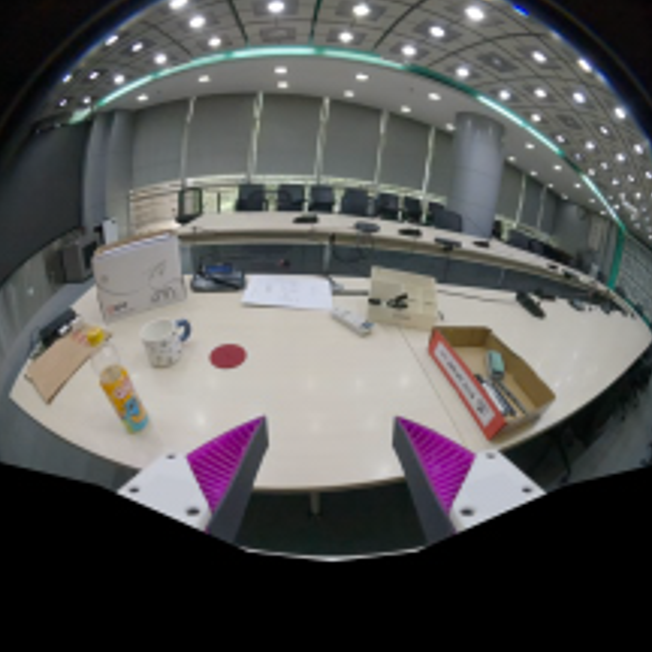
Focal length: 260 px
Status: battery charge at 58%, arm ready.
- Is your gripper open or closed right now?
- It is open.
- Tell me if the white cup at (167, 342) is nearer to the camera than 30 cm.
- No
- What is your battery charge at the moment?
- My battery charge is at 58%.
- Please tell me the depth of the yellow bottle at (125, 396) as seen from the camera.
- 32.9 cm
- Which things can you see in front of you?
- I can see a bottle, a patterned mug, a red disc, papers, some boxes, desks and chairs.
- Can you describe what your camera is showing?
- My open gripper is facing a pale table with various objects on it, in a large conference room with rows of desks and dark chairs.
